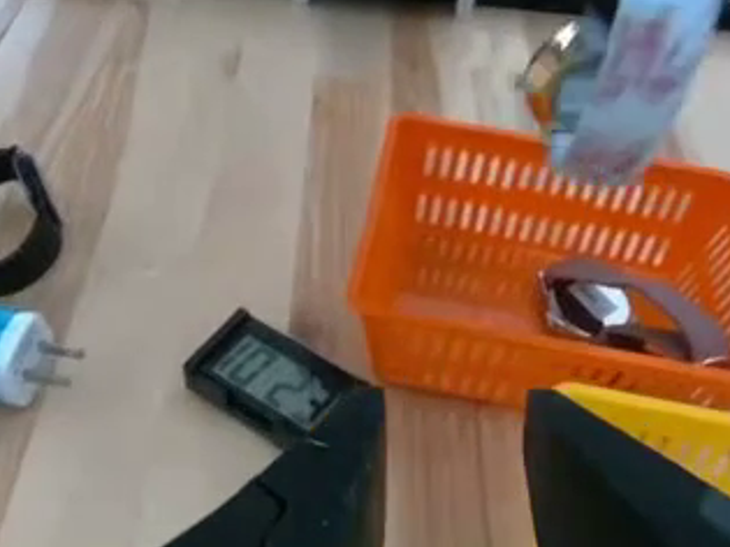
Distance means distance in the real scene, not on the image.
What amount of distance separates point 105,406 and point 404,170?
0.502 feet

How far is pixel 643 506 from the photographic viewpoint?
0.226ft

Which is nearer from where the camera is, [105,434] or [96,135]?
[105,434]

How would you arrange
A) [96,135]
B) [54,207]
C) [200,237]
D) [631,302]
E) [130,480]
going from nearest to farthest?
[130,480] → [631,302] → [54,207] → [200,237] → [96,135]

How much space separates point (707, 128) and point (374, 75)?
0.20 meters

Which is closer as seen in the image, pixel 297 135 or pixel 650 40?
pixel 650 40

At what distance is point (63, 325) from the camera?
304mm

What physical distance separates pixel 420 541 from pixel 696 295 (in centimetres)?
16.1

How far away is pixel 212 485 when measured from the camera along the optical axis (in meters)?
0.26

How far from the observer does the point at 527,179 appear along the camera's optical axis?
330 millimetres

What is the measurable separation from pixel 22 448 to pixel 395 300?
154 mm

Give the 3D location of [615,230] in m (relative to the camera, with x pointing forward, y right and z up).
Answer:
(0.336, 0.113, 0.019)

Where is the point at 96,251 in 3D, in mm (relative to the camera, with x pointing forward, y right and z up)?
(332, -117, 9)

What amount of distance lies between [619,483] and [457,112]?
0.37m

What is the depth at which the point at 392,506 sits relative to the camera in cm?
26.3

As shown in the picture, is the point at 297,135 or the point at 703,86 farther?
the point at 703,86

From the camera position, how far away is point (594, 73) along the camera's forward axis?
0.17m

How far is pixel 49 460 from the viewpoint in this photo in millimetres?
264

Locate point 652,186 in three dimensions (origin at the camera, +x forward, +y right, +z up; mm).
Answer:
(323, 125, 38)

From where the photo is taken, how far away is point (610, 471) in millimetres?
77

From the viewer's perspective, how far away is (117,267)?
327 millimetres

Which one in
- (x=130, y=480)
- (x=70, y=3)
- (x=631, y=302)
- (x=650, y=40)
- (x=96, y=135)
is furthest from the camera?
(x=70, y=3)

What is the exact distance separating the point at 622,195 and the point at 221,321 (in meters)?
0.18
